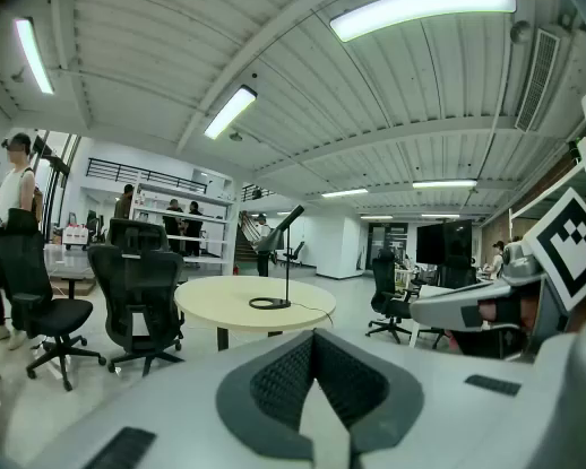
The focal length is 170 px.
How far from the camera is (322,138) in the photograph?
2733 mm

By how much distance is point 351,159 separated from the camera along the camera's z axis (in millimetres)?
3258

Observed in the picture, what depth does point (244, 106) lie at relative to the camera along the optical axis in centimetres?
169.0

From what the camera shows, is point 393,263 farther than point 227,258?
No

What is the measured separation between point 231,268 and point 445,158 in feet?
16.488

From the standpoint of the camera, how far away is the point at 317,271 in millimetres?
6071

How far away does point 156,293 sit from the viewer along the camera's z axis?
84.1 cm

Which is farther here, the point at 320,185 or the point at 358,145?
the point at 320,185

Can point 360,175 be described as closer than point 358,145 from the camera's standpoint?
No

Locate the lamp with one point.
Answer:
[287, 259]

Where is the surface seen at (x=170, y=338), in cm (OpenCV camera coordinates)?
(-82.0, 65.9, 90.3)

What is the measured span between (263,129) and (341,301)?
3.692 metres

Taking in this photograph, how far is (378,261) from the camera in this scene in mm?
2090

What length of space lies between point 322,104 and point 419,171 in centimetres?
259.5

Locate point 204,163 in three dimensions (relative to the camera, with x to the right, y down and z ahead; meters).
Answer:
(-2.033, -1.623, 3.633)

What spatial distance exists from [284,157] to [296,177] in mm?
1069

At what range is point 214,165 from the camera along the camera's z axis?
12.444 feet

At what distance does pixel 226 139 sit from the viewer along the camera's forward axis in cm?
304.7
